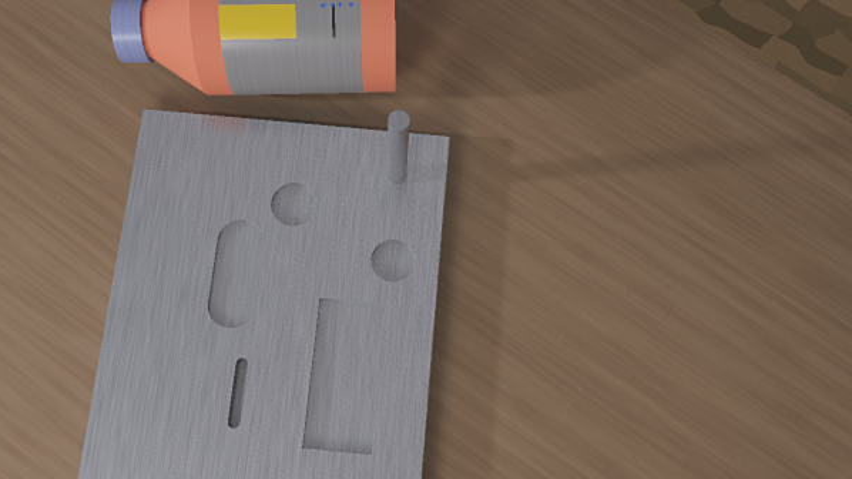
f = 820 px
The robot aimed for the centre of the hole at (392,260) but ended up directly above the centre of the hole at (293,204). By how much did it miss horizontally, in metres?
0.054 meters.
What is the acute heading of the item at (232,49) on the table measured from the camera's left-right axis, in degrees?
2°.
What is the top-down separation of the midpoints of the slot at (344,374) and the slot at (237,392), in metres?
0.048 meters.
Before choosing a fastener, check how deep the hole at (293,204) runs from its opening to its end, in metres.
0.004 meters.
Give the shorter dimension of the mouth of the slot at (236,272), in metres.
0.022 meters.
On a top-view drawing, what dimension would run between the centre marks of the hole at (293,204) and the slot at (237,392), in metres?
0.090 meters.
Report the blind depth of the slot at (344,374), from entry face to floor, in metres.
0.004 meters.
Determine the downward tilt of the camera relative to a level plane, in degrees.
75°.
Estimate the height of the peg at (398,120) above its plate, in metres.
0.066 meters.
